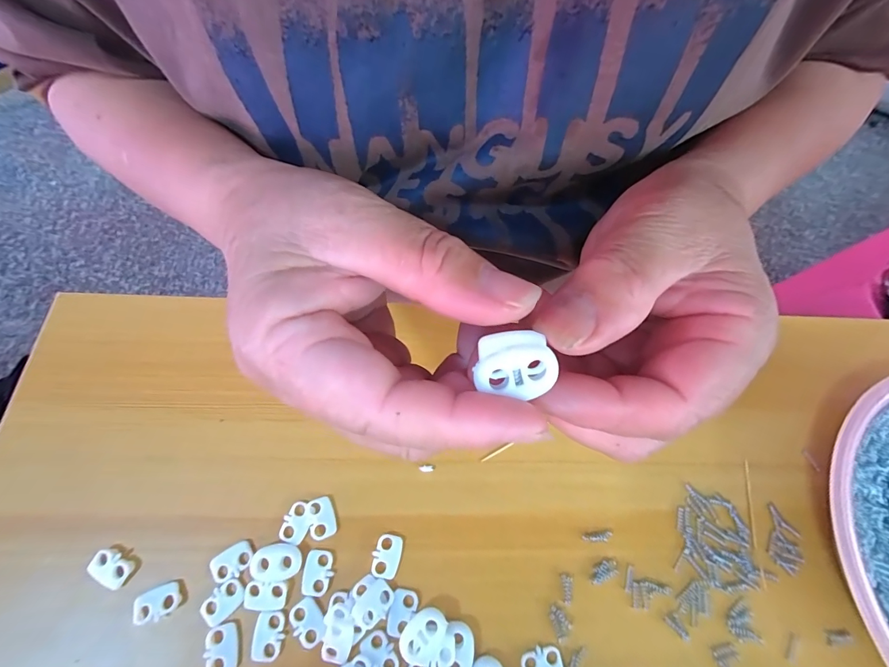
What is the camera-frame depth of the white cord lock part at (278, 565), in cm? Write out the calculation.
Opposite edges: (249, 562), (301, 562)
Actual span parallel to the image plane: about 2.4 cm
Apparent span = 301 - 249 = 52 px
Focal length: about 380 px
Distance = focal length * actual span / apparent span = 380 * 2.4 / 52 = 17.5 cm
